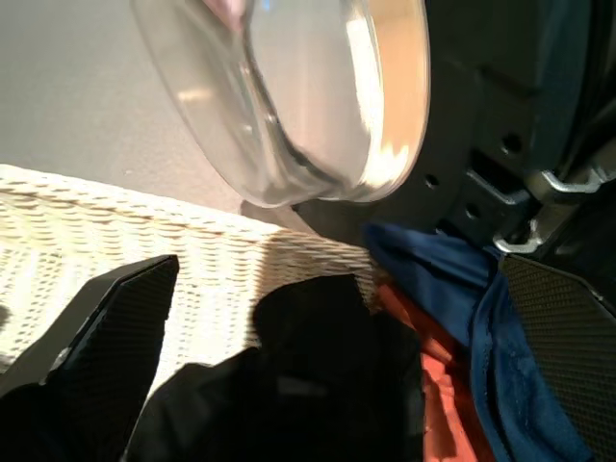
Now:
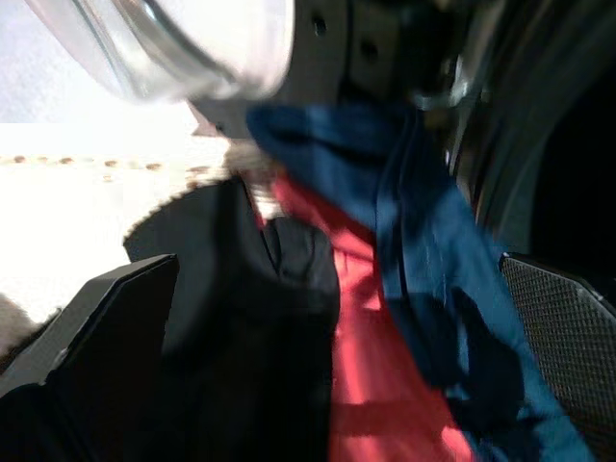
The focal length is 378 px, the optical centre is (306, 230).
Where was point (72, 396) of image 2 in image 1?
on the gripper
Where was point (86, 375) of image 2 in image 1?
on the gripper
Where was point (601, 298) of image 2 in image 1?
on the gripper
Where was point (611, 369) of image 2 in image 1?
on the gripper
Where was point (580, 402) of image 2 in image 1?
on the gripper
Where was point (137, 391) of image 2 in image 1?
on the gripper
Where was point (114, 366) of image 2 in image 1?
on the gripper
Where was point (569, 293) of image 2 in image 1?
on the gripper
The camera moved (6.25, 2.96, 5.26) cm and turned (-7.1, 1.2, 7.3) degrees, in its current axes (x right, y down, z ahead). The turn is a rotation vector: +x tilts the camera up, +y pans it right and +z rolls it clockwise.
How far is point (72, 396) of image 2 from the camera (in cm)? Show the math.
Match in image 1: it moves with the camera, so can't triangulate
Depth ≈ 6.2 cm
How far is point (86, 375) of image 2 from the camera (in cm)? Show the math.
Match in image 1: it moves with the camera, so can't triangulate
Depth ≈ 6.7 cm
